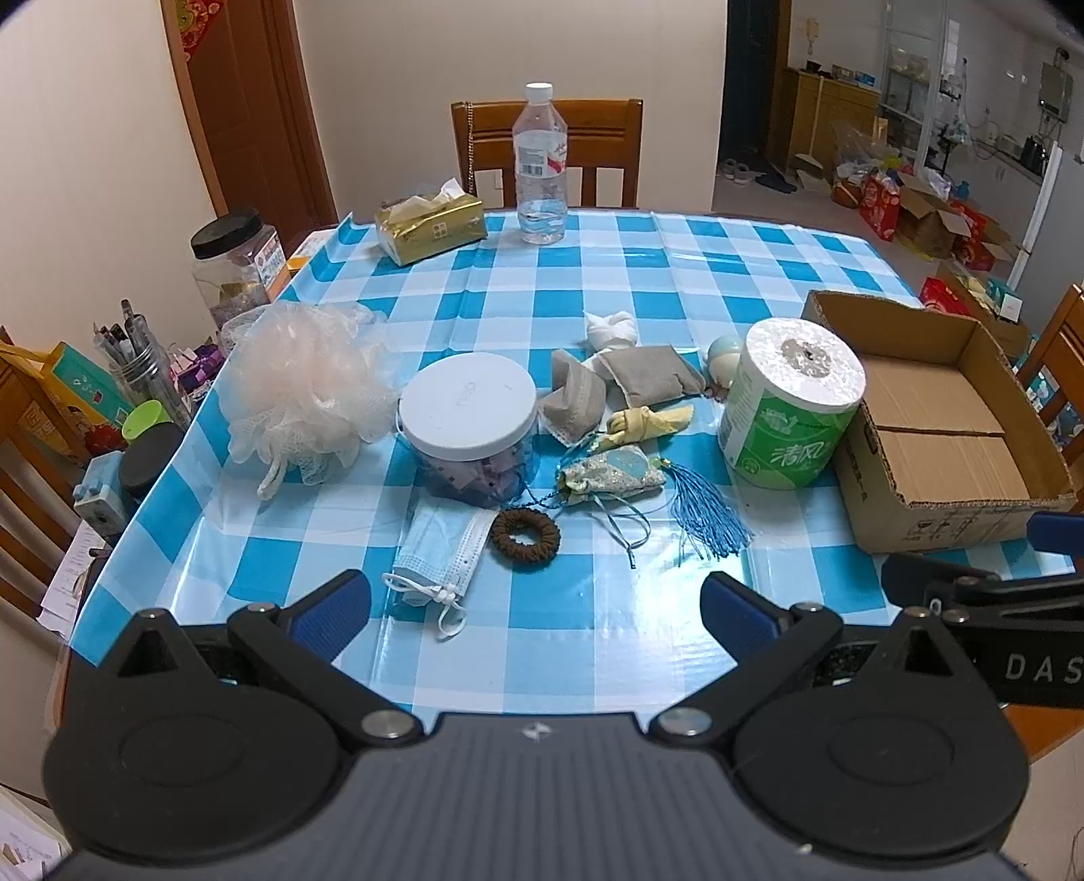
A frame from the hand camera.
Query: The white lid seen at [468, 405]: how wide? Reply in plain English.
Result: The white lid seen at [468, 405] has a width of 0.094 meters.
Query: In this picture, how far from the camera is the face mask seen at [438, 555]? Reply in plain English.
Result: The distance from the camera to the face mask seen at [438, 555] is 0.300 meters.
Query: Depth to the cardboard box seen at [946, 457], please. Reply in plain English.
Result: In camera coordinates, the cardboard box seen at [946, 457] has a depth of 0.353 meters.
